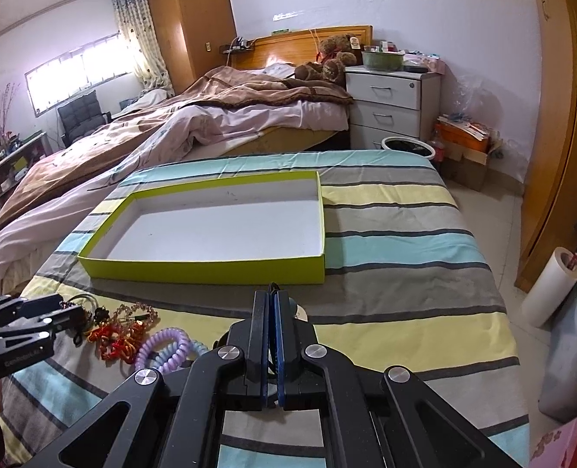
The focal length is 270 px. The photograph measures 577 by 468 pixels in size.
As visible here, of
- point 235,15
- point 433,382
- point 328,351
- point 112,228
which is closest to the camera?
point 328,351

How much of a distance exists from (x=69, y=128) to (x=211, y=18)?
5.773 ft

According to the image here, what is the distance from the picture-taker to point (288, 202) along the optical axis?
1.078ft

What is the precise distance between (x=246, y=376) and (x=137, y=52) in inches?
126.60

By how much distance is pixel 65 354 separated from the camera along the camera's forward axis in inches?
6.89

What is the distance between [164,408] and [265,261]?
0.156 metres

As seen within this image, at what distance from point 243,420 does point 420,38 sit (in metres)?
1.761

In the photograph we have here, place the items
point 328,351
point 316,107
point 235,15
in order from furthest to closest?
point 235,15, point 316,107, point 328,351

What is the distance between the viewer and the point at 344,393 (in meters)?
0.059

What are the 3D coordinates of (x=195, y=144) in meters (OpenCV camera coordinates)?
(-0.332, -0.324, 0.878)

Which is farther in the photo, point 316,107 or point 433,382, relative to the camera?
point 316,107

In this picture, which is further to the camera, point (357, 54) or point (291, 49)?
point (291, 49)

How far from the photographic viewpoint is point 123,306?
20.8 cm

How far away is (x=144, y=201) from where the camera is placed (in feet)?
1.179

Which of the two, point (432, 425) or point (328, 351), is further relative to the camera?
point (328, 351)

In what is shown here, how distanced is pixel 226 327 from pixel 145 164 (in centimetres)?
68.0

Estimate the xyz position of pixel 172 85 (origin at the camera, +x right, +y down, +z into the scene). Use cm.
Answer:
(-123.2, -162.2, 236.5)

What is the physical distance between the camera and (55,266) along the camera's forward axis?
0.893 ft

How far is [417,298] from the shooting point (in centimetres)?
20.0

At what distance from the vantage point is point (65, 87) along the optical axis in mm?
1722

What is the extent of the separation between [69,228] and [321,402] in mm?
799

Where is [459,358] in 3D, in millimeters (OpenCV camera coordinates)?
(129, 91, 151)

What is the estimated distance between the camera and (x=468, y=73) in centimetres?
100.1
